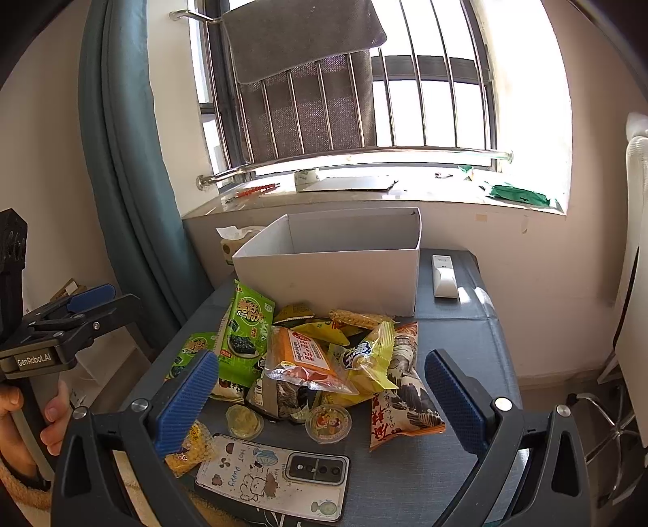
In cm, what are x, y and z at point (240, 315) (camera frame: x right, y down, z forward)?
(-10.7, 4.9, 32.7)

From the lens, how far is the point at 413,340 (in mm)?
287

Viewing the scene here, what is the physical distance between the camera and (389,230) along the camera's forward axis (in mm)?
507

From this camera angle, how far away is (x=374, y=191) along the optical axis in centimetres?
62.6

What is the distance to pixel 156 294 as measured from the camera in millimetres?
748

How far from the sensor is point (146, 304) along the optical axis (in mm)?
771

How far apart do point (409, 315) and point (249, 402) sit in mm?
267

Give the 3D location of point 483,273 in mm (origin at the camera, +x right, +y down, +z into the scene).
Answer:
(432, -17, 554)

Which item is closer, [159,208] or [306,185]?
[159,208]

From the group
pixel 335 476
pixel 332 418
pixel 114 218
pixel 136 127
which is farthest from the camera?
pixel 114 218

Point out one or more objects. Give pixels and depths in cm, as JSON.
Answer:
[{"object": "red-orange bag", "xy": [401, 397], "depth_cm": 22.2}, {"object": "white box", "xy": [332, 272], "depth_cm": 36.3}, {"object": "white remote", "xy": [444, 276], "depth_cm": 41.3}, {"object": "orange packet", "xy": [302, 353], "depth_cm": 25.4}, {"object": "cartoon case", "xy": [276, 478], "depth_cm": 19.1}]

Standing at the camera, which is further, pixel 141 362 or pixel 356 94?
pixel 141 362

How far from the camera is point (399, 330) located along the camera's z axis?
304 millimetres

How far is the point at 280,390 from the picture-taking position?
0.833 feet

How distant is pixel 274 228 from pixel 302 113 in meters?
0.69

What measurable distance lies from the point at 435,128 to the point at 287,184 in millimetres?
624

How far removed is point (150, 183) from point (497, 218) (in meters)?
0.94

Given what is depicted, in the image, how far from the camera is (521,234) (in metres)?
0.47
